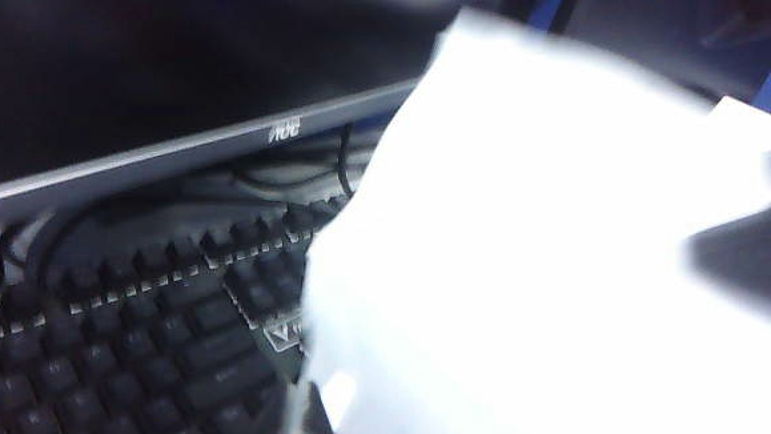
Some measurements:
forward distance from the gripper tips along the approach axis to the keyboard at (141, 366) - 140 mm
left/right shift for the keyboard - left: 96 mm
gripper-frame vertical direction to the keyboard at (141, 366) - down
